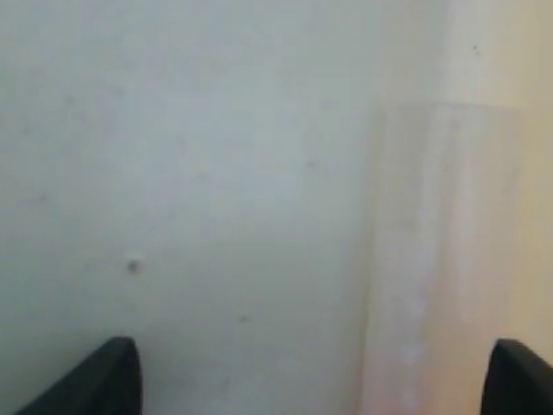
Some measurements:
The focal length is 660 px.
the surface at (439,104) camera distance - 13.0 cm
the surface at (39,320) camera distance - 11.7 cm
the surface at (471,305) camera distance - 13.6 cm
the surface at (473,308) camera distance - 13.6 cm
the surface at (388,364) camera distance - 13.4 cm
